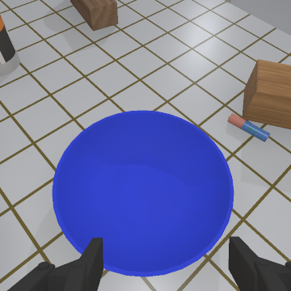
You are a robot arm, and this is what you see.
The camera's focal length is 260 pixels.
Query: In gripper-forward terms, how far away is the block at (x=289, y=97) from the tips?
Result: Approximately 4.4in.
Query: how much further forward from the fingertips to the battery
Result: Approximately 5.2in.
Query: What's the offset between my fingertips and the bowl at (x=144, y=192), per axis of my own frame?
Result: 0.5in left, 0.4in up, 3.4in forward.
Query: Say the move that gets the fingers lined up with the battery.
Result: 3.7in right, 2.7in up.
